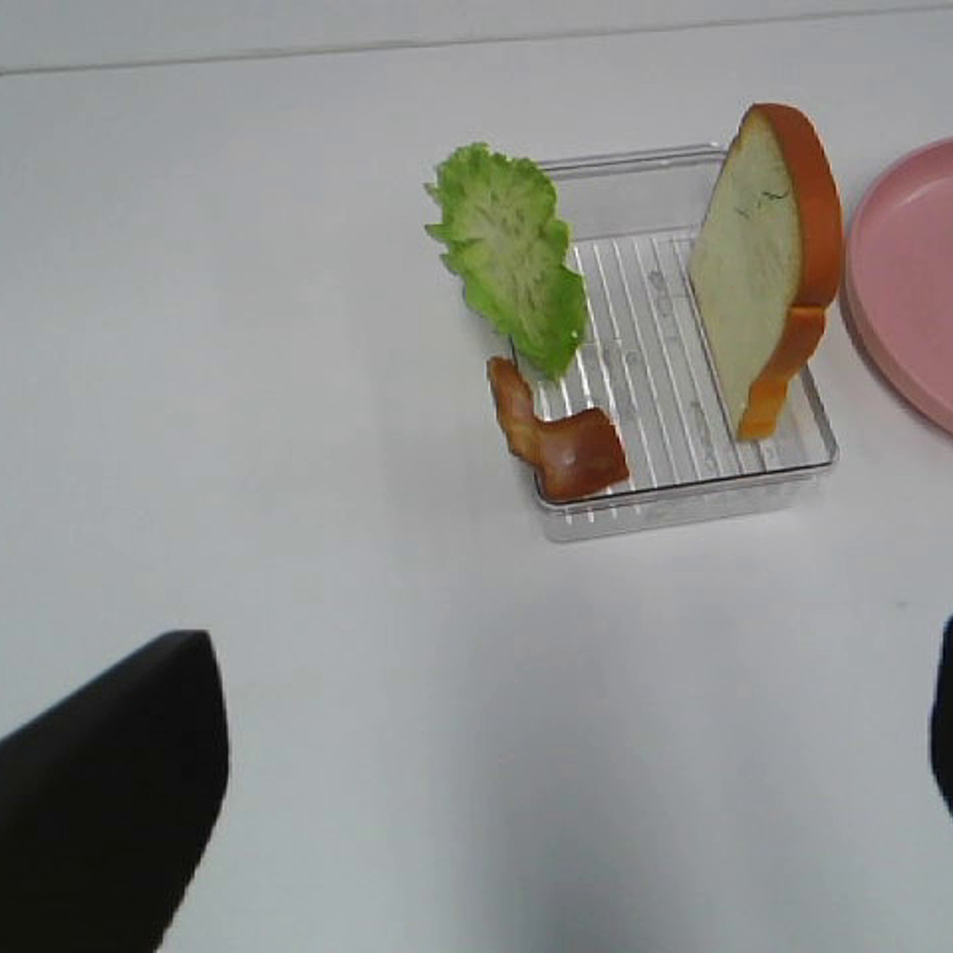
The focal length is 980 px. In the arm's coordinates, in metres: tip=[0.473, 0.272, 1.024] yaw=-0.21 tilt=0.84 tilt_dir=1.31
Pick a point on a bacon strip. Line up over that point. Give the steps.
Bacon strip: pixel (574, 451)
Where the gripper would land: (509, 859)
Gap right in the image ≈ 0.024 m
Gap up in the image ≈ 0.176 m
Image right, in the arm's axes = (cos(yaw), sin(yaw)) = (cos(-0.21), sin(-0.21)) = (0.978, -0.208)
Image up, in the arm's axes = (-sin(yaw), cos(yaw)) = (0.208, 0.978)
Move = gap right × image right + gap up × image up = 0.024 × (0.978, -0.208) + 0.176 × (0.208, 0.978) = (0.060, 0.167) m
Target = tip + move = (0.473, 0.272) + (0.060, 0.167) = (0.533, 0.439) m
Length of the move = √(0.060² + 0.167²) = 0.177 m
Lined up before moving (within 0.02 m)? 0.177 ≥ 0.02, so no
